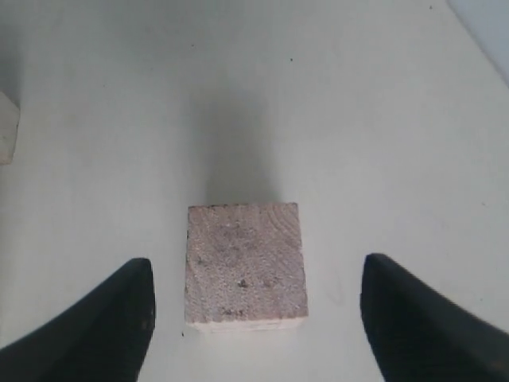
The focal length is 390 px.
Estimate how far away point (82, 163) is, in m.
0.25
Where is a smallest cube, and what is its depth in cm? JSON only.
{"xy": [244, 263], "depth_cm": 16.9}
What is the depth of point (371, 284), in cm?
11.0
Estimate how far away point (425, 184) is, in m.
0.24
